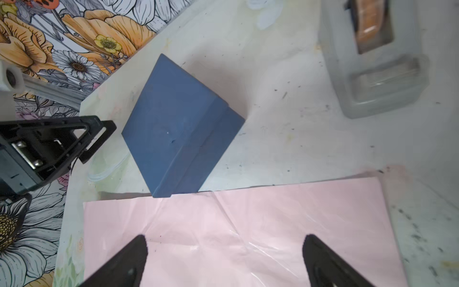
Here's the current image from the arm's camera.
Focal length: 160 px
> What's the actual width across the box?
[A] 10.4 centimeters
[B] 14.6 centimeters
B
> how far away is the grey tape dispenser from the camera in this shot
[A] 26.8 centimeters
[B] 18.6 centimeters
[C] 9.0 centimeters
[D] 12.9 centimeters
D
